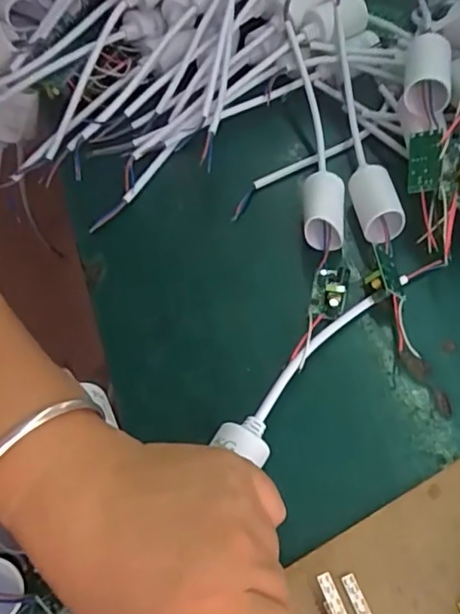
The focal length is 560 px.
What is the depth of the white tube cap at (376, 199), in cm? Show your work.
Endpoints: (361, 164), (390, 241)
Physical size ~ 5.3 cm
Size in the image = sqrt((390 - 361)**2 + (241 - 164)**2) = 82 px
Distance = focal length * physical size / size in the image = 560 * 5.3 / 82 = 36.2 cm
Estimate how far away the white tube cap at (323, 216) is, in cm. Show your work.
Endpoints: (324, 170), (324, 253)
Physical size ~ 5.4 cm
Size in the image = 253 - 170 = 83 px
Distance = focal length * physical size / size in the image = 560 * 5.4 / 83 = 36.4 cm
